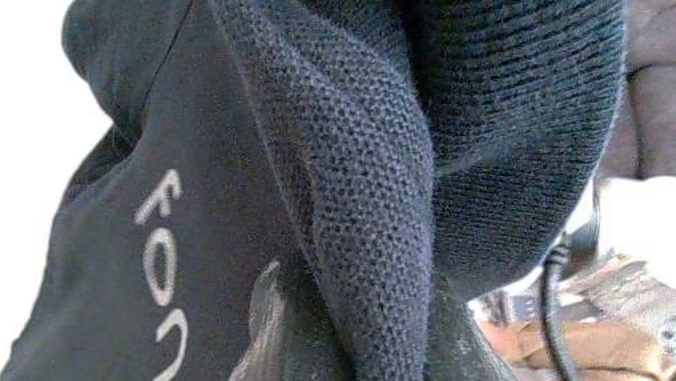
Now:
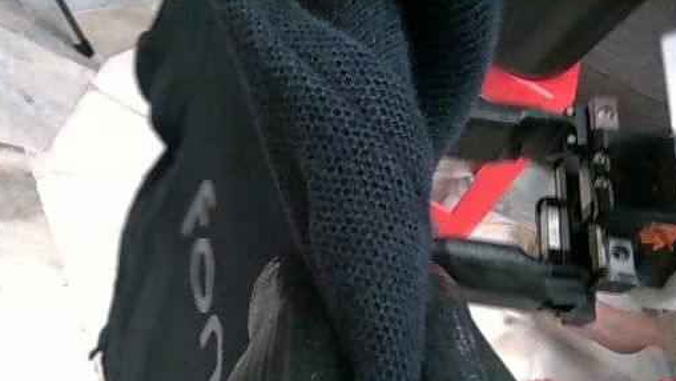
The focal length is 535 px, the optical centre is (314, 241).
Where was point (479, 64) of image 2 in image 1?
on the gripper
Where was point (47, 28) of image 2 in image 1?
out of view
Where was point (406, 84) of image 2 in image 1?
on the gripper
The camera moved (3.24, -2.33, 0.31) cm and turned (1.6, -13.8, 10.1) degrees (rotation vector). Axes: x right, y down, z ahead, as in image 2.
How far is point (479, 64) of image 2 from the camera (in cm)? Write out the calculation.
Match in image 1: it moves with the camera, so can't triangulate
Depth ≈ 7.9 cm
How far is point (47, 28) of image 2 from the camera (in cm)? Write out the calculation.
Match in image 1: out of view, so can't triangulate
Depth ≈ 102.9 cm
